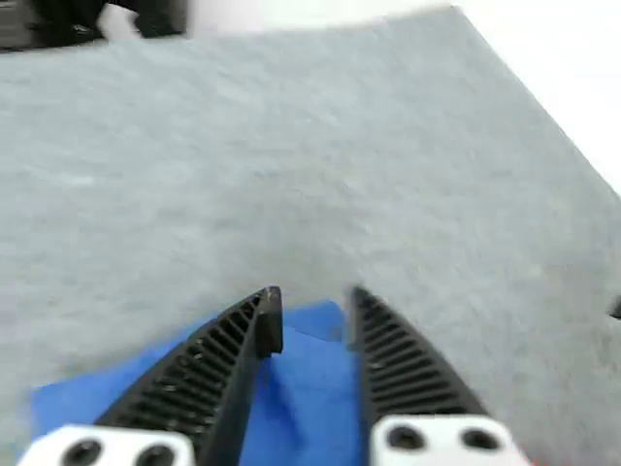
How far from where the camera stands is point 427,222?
0.314m

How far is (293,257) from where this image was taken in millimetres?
278

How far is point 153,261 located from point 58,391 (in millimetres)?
81

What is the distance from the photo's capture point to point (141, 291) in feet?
0.833

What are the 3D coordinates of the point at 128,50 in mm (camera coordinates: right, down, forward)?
(-130, -133, 335)

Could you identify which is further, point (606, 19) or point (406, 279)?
point (606, 19)

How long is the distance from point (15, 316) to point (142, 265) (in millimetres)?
70

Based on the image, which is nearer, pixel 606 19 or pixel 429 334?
pixel 429 334

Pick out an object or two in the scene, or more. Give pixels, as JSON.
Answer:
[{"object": "blue shirt", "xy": [291, 397]}]

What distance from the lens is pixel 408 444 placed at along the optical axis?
0.076 meters

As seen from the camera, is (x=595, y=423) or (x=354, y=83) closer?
(x=595, y=423)

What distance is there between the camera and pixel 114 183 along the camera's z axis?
280 mm

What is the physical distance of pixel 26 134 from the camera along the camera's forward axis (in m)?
0.283

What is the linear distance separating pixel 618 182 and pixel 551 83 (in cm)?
11.4

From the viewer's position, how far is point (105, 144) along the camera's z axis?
0.958 ft

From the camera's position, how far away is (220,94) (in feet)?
1.092

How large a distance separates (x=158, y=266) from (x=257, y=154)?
10.5 centimetres

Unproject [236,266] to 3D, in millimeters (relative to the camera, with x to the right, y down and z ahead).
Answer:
(-39, 24, 268)
